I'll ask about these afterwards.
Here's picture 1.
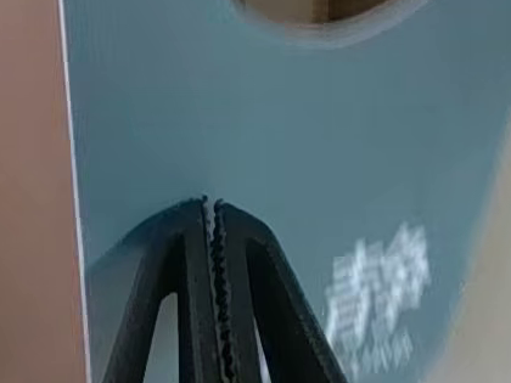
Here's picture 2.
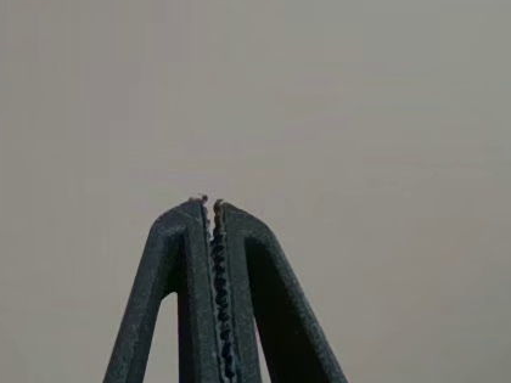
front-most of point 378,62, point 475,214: Point 378,62
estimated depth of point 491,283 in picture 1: 8.4 inches
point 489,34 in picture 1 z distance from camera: 7.1 inches
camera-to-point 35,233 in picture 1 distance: 16.3 inches
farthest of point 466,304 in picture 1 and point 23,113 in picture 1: Point 23,113 in picture 1
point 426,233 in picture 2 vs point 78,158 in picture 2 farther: Point 426,233 in picture 2
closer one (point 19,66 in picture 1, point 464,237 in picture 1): Point 464,237 in picture 1
